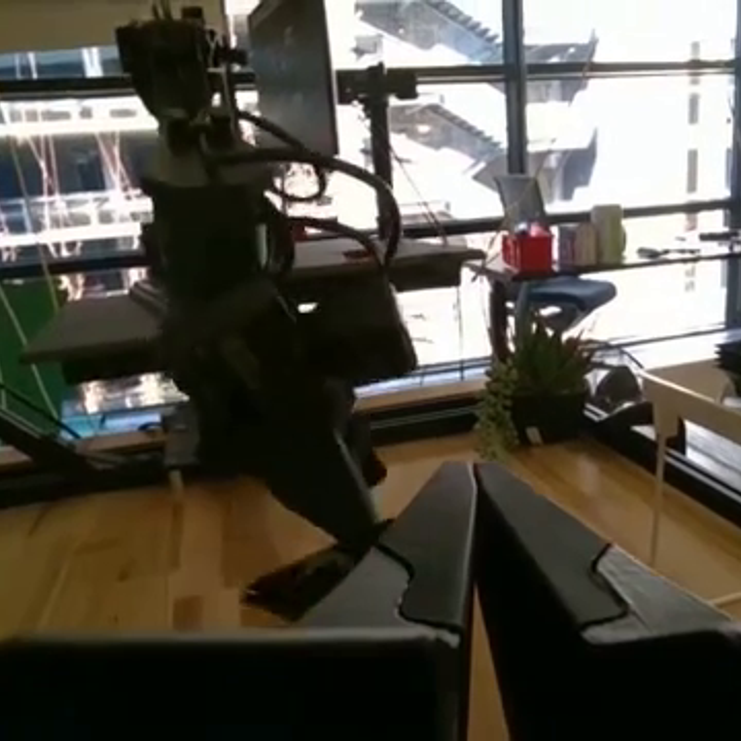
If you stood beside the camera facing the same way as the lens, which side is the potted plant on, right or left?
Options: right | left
right

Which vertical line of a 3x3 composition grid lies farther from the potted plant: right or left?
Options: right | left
left

